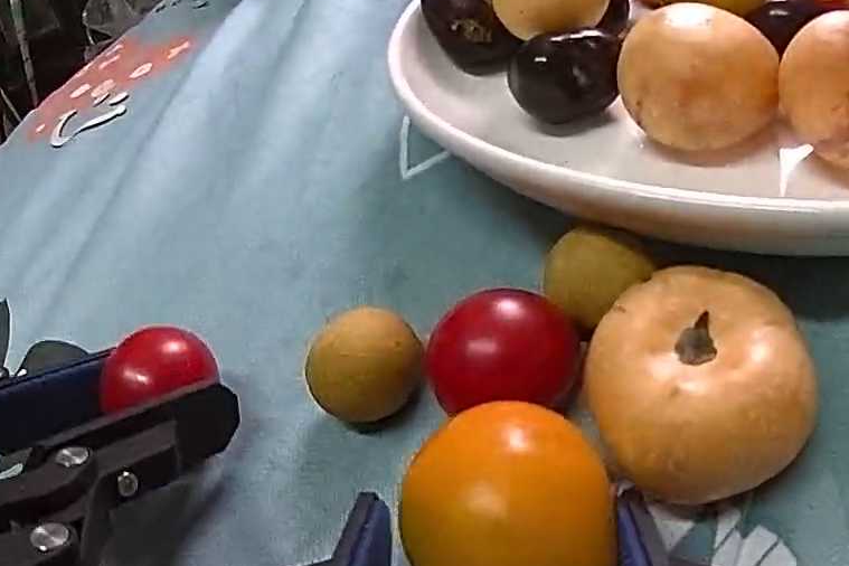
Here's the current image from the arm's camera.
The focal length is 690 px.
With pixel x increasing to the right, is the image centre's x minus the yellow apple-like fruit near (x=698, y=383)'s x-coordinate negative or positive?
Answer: Negative
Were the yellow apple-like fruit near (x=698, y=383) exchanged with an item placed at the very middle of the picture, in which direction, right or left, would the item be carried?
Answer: Right
